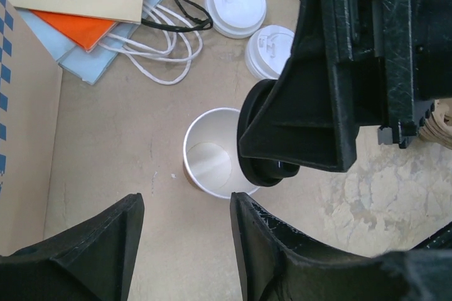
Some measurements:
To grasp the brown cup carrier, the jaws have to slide right.
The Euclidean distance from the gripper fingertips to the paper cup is 20.3 centimetres.
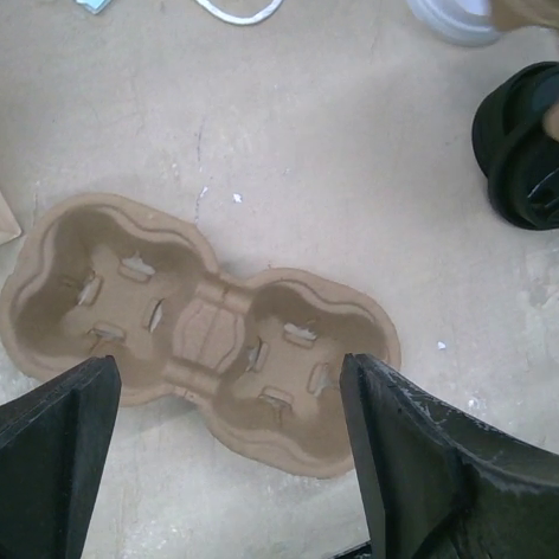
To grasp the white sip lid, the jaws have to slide right.
